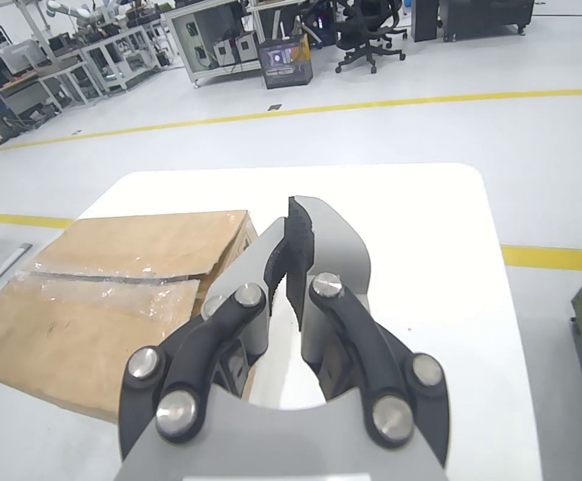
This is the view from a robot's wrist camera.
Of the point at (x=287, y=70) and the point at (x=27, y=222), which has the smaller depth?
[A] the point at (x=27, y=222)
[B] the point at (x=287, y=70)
[A]
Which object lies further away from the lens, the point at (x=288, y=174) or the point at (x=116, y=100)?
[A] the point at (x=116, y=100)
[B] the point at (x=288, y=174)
[A]
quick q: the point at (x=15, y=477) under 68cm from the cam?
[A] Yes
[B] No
[B]
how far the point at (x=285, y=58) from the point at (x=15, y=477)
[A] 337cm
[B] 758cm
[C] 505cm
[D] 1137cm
[A]
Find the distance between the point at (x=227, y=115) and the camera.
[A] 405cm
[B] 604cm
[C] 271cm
[C]
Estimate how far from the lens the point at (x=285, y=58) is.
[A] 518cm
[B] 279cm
[B]
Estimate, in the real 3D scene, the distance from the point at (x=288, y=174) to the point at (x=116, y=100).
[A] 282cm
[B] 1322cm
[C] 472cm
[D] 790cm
[C]
